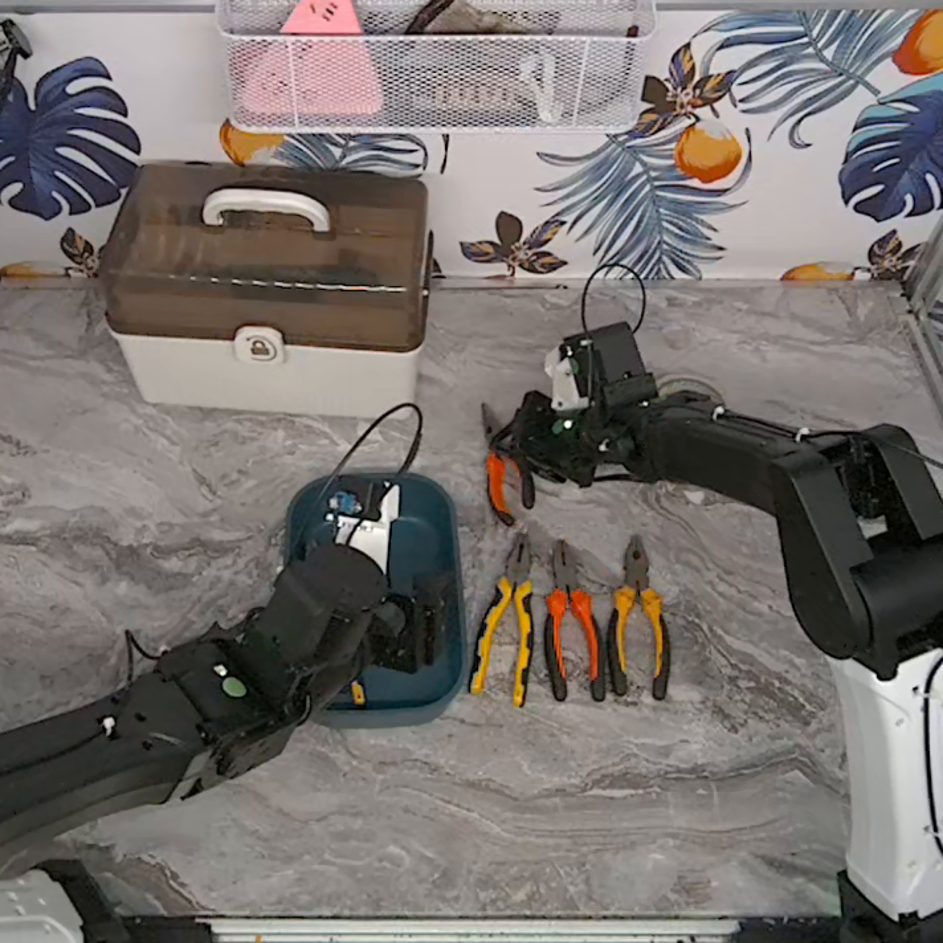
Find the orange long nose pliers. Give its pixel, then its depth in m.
(559, 600), 0.959 m
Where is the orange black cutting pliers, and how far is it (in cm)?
(637, 587), 96.2 cm
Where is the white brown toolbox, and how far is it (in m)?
(233, 288), 0.952 m
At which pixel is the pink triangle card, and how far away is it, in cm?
(314, 68), 88.5 cm
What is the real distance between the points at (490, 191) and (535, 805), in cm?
66.3
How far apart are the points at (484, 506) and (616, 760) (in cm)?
28.0
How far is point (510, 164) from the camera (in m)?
1.137
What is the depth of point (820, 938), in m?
0.773
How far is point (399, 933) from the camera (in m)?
0.791
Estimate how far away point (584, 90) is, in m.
0.904
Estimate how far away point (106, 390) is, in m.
1.134
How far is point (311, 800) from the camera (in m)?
0.853
